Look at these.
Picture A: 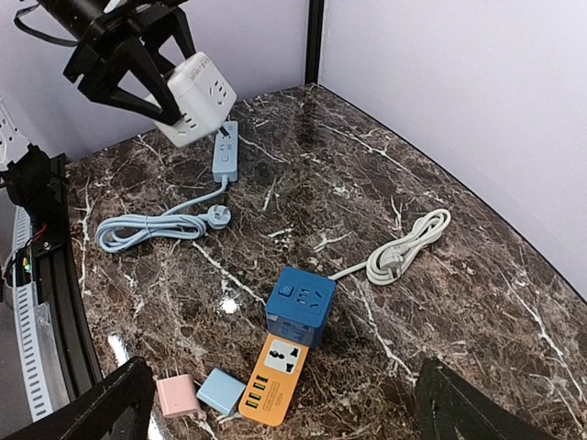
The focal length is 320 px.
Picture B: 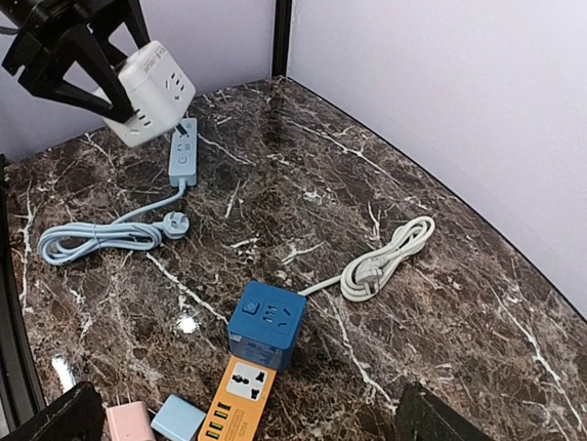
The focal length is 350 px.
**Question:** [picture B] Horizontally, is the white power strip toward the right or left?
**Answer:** left

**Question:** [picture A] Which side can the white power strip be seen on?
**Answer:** left

